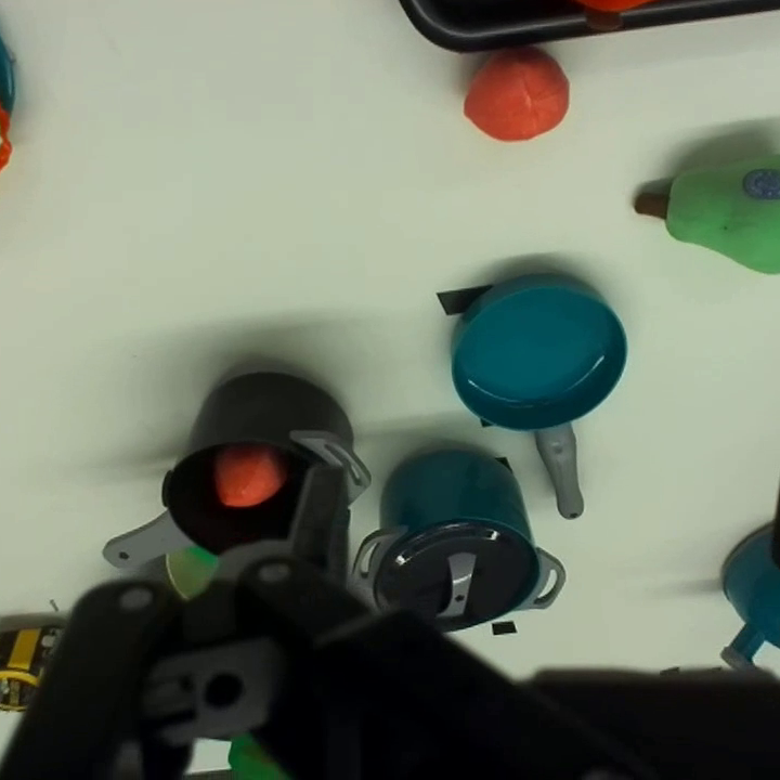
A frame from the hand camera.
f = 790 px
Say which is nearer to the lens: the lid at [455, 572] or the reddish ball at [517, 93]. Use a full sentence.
Looking at the lid at [455, 572] and the reddish ball at [517, 93], what sits nearer the lens is the reddish ball.
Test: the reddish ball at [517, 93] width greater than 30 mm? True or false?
True
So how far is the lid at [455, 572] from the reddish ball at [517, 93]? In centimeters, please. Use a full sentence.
The vector from the lid at [455, 572] to the reddish ball at [517, 93] has a length of 29.8 cm.
